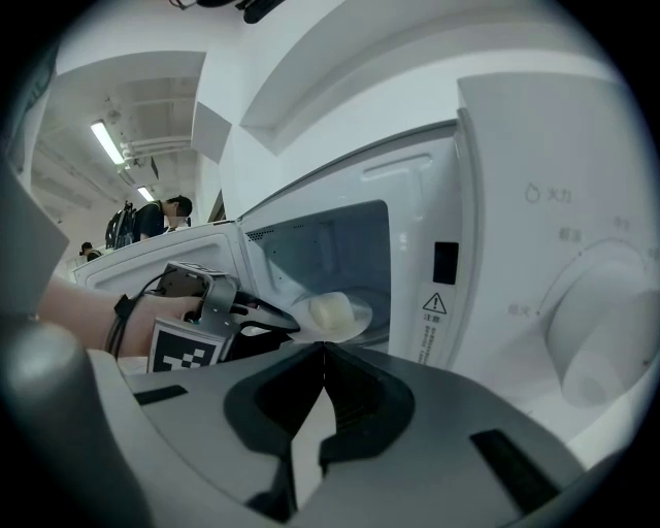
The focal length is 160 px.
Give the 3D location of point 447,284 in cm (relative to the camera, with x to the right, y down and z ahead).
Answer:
(6.0, 1.0, 6.9)

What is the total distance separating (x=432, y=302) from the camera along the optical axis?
77 mm

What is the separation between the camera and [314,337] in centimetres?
23.3

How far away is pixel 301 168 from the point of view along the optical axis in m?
0.531

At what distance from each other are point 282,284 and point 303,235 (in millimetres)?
134

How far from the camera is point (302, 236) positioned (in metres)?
0.392

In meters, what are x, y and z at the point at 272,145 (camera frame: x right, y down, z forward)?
(-0.263, -0.549, 0.599)

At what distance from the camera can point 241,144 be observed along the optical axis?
515 mm

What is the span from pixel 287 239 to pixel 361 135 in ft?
1.112

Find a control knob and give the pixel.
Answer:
[603,331]

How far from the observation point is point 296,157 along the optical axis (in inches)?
20.97

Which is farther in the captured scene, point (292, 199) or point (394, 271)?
point (292, 199)

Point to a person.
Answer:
(155, 223)

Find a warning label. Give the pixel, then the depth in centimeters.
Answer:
(434, 328), 7.8 centimeters

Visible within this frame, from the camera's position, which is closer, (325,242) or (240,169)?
(325,242)

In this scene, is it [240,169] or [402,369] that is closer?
[402,369]

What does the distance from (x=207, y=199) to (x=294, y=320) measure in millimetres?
2317

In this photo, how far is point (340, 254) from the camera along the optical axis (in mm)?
449

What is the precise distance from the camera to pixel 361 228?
0.380 metres

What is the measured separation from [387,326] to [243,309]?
0.669 feet
